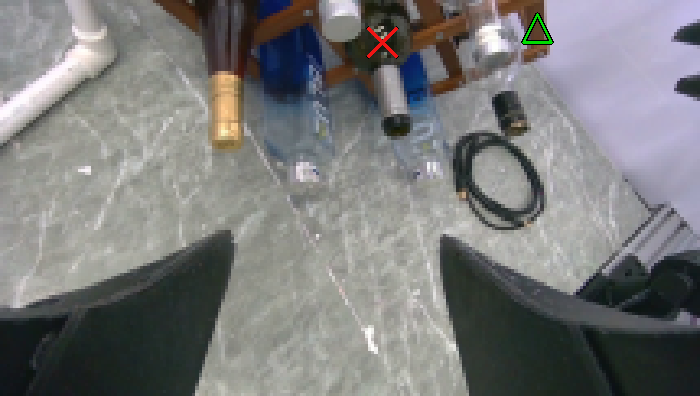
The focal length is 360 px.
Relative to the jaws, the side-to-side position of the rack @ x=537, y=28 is 230 millimeters right.
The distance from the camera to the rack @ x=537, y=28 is 425 millimeters.
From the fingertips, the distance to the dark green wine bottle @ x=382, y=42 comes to 273 millimeters.
